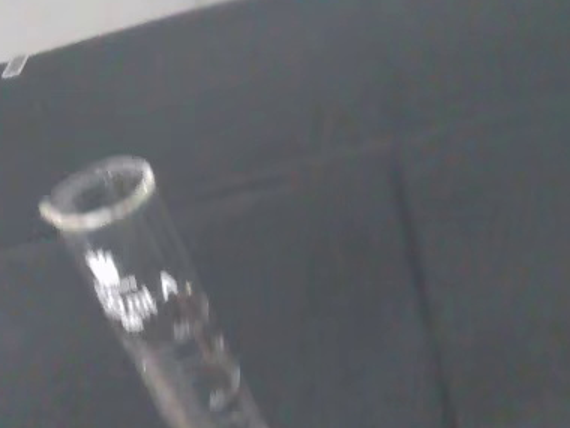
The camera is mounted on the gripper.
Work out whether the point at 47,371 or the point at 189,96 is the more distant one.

The point at 189,96 is further.

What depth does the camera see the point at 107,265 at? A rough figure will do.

Around 0.23 metres.

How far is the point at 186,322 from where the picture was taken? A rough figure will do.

I'd estimate 0.24 metres.

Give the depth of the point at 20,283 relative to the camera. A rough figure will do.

The camera is 0.57 metres from the point at 20,283.

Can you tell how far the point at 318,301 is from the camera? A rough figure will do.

It's 0.48 metres away.

